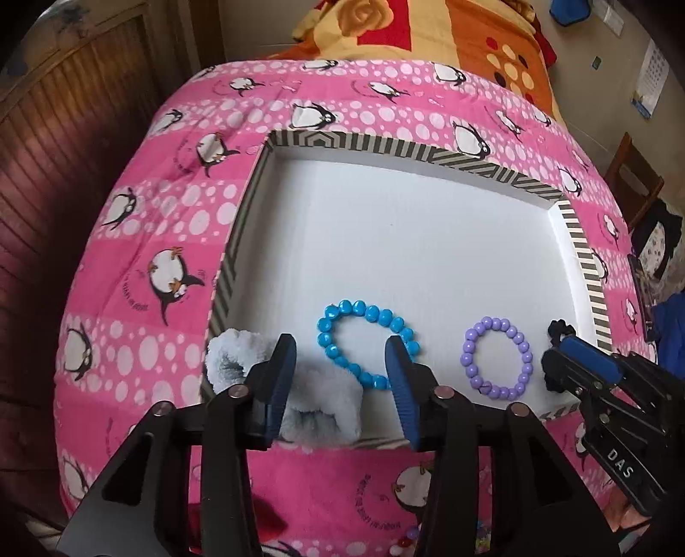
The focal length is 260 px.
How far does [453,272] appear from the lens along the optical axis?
0.19 meters

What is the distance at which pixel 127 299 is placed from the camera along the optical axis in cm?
15.7

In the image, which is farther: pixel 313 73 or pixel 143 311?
pixel 313 73

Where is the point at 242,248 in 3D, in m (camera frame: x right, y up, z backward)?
(-0.064, 0.022, -0.168)

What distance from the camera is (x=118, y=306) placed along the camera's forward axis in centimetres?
15.4

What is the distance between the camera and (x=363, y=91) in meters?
0.27

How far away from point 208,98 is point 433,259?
1.076 ft

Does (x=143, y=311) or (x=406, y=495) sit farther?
(x=143, y=311)

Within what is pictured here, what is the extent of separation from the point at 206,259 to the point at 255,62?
0.33m

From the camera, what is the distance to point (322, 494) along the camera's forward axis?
12.5 cm

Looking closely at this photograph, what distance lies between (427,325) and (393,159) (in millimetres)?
148

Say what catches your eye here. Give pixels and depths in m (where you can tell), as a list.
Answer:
- blue bracelet [368, 343]
- fluffy white scrunchie [326, 403]: 0.111 m

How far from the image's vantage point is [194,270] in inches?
6.93

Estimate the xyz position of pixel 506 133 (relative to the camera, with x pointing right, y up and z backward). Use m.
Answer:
(0.233, 0.205, -0.270)

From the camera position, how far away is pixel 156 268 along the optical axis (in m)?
0.17

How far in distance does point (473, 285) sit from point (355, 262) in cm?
9.5

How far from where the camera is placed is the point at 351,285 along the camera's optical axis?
18.1 cm

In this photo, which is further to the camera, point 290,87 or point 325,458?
point 290,87
